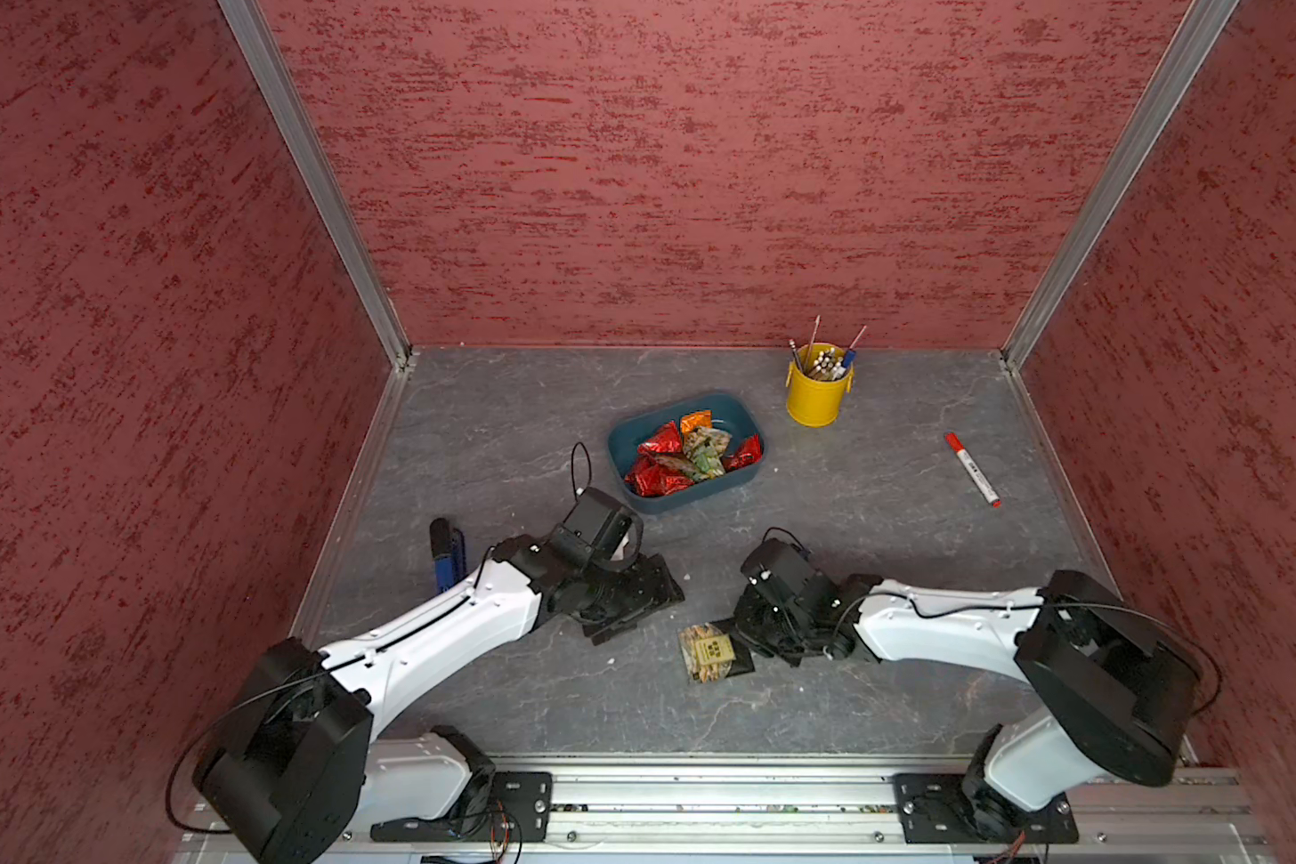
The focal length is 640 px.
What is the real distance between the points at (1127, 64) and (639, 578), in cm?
93.6
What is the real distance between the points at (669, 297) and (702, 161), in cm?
27.1
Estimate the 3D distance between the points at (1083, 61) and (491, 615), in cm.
99.9
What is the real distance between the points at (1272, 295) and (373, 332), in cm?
132.7
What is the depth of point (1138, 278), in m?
0.96
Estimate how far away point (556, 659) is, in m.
0.87
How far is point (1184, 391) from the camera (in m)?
0.86
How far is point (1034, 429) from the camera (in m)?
1.18
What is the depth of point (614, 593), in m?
0.72
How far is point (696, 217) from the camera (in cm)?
104.2
